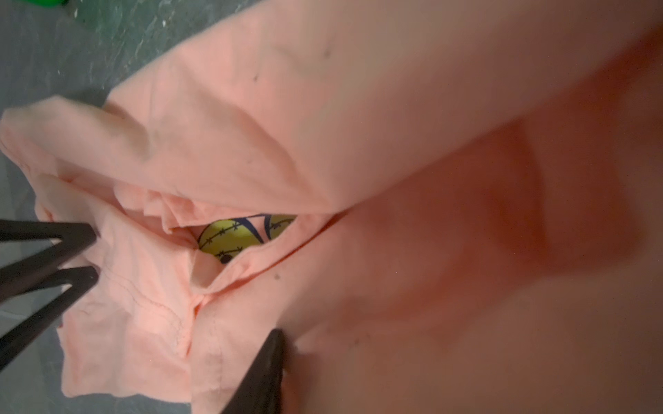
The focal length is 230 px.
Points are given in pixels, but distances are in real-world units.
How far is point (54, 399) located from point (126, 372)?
278 mm

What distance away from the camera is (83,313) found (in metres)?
0.18

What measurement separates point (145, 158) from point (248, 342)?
0.10 metres

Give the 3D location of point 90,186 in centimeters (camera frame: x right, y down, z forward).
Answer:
(-16.9, -1.5, 17.2)

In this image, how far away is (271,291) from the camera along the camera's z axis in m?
0.10

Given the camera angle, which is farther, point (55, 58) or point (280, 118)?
point (55, 58)

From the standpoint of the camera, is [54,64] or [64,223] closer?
[64,223]

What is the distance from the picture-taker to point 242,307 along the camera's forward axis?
102 millimetres

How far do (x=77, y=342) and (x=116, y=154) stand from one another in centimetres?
17.1

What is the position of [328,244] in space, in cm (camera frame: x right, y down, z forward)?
(0.4, 1.4, 9.1)

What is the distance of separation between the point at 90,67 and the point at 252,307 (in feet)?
0.78

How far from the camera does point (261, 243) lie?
4.75 inches

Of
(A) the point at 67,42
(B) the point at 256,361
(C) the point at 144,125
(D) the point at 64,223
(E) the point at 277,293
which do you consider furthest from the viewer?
(A) the point at 67,42

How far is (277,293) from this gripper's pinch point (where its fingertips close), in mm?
23

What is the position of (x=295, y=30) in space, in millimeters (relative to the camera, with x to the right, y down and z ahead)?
(-9, -65, 91)

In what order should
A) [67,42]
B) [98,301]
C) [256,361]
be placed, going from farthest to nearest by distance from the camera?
[67,42]
[98,301]
[256,361]

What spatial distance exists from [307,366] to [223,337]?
0.145ft

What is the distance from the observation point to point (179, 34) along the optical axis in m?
0.14

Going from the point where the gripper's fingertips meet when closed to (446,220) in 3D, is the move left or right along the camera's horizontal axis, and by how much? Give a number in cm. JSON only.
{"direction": "right", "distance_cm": 4.5}

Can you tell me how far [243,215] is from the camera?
0.12m

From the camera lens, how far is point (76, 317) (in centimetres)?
18.7

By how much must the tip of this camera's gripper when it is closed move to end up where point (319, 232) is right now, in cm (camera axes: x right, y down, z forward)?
(0.1, -4.1, 0.2)

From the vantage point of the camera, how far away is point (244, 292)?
10.3 cm

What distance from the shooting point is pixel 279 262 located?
0.10m

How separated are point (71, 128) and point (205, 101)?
11.9 cm

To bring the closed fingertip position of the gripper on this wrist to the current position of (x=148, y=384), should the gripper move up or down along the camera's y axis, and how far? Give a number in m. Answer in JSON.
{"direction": "down", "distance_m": 0.060}
